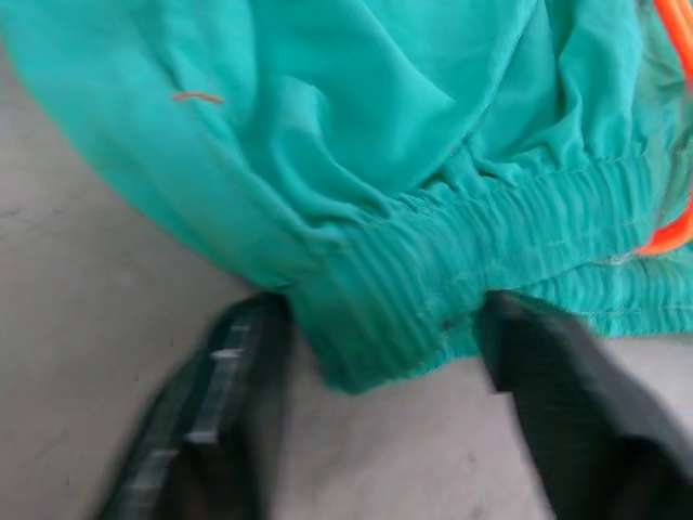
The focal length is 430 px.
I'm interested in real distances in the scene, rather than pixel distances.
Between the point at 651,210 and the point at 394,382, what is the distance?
0.093 meters

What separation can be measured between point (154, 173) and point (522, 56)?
0.106 metres

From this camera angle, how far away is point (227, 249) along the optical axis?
0.087m

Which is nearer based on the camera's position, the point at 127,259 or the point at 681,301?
the point at 127,259

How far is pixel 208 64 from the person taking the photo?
0.275ft

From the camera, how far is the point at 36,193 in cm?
8.3

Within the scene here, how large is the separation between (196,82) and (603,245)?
0.114 m

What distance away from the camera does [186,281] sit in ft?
0.284

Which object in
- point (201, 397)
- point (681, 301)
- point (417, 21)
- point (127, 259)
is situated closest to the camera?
point (201, 397)

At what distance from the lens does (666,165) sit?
0.128 meters

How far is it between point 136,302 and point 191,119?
0.126ft

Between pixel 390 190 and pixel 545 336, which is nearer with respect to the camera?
pixel 545 336

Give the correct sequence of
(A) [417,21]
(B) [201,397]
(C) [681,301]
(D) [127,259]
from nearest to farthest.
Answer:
1. (B) [201,397]
2. (D) [127,259]
3. (A) [417,21]
4. (C) [681,301]

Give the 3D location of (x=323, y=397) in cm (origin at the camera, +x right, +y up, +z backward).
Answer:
(-0.5, -3.1, -9.5)

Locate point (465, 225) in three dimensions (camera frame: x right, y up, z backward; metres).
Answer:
(0.028, 0.008, -0.100)

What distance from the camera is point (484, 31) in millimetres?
116

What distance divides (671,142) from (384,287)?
113 mm

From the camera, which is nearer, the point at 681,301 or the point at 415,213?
the point at 415,213

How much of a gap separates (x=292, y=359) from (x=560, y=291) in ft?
0.250

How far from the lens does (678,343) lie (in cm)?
13.6

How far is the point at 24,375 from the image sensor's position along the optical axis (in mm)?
77

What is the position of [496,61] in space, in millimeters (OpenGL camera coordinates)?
(41, 54, -114)

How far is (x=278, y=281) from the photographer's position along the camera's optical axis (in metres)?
0.088
